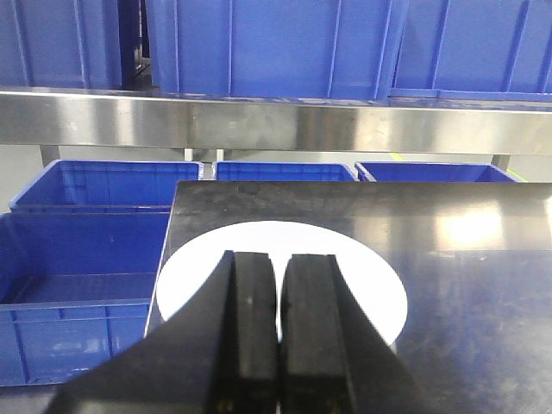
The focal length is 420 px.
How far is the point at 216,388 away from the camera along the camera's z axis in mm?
65

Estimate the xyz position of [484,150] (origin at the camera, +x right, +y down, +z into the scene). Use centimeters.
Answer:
(29.1, -5.1, 57.4)

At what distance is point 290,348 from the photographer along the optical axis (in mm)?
80

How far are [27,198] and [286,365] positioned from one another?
1.119 meters

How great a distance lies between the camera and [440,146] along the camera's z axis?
1.835ft

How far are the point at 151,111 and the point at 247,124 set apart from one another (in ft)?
0.373

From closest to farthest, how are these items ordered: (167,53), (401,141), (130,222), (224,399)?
(224,399), (167,53), (401,141), (130,222)

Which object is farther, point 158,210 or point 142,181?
point 142,181

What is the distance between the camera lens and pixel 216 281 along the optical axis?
0.321 ft

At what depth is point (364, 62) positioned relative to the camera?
533mm

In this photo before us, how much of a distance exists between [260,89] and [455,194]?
0.930 feet

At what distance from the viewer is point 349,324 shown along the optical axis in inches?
3.38

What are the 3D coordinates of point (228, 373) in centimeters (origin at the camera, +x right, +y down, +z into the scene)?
(-0.7, 3.4, 7.8)

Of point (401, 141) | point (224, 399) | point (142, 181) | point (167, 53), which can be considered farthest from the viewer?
point (142, 181)

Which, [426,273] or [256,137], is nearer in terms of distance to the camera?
[426,273]

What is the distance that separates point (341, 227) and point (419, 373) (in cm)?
19.1

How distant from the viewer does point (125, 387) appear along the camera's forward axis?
6.0cm

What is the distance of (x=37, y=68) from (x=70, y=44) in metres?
0.049

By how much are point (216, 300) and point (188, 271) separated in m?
0.251

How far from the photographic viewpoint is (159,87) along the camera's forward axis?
52.8cm

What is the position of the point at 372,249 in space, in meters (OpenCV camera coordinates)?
(0.103, 0.059, 0.414)

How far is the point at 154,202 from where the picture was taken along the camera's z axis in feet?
4.082

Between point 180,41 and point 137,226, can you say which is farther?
point 137,226
